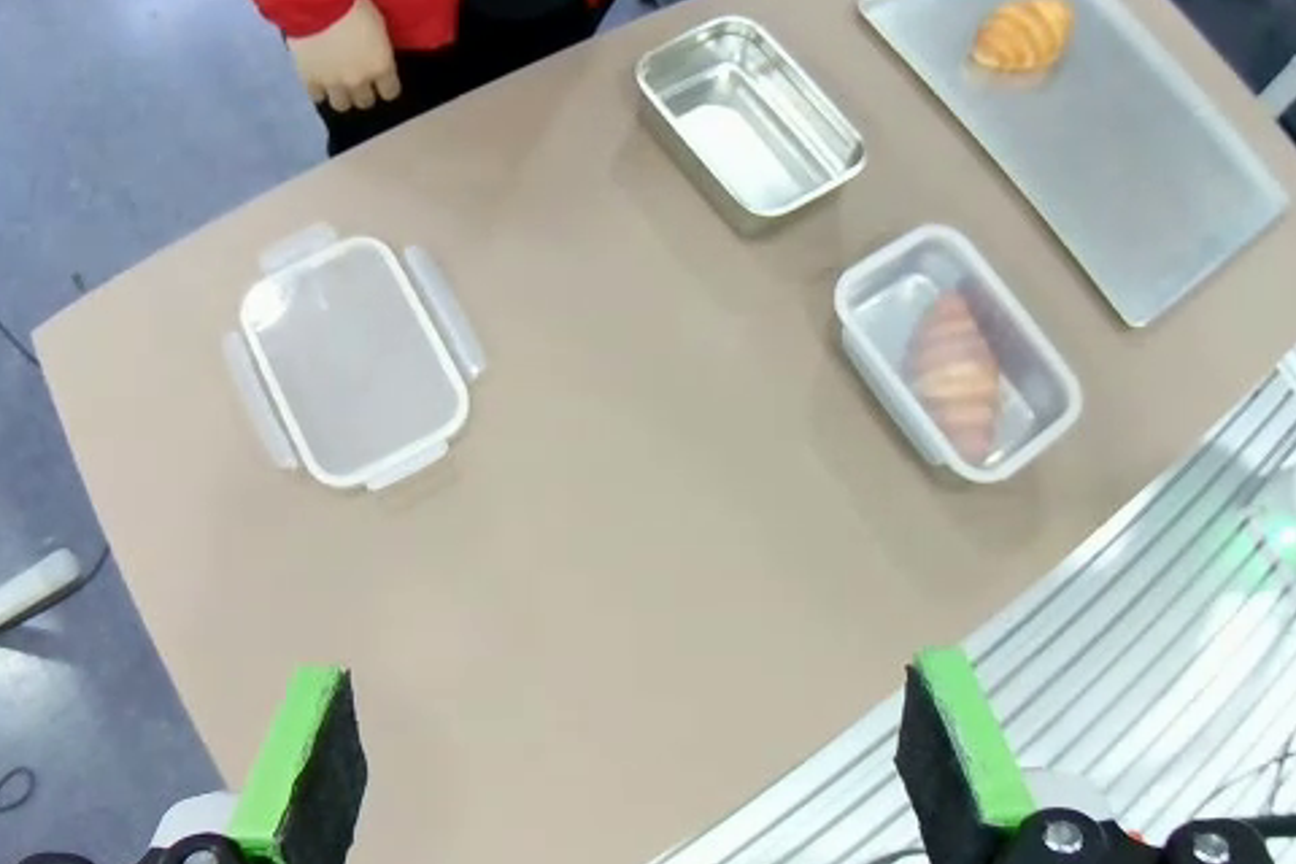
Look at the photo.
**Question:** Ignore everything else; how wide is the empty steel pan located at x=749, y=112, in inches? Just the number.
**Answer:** 7.1

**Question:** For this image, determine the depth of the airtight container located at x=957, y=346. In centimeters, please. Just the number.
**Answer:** 72.7

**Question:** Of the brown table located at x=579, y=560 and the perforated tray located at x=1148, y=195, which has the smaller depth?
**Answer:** brown table

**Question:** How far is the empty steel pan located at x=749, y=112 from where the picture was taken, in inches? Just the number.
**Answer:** 32.6

